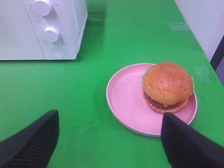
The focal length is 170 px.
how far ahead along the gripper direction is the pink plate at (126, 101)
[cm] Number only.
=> 27.2
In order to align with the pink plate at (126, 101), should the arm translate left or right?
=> right
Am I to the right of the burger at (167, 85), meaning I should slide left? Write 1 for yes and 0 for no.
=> 0
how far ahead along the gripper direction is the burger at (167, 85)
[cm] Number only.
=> 20.3
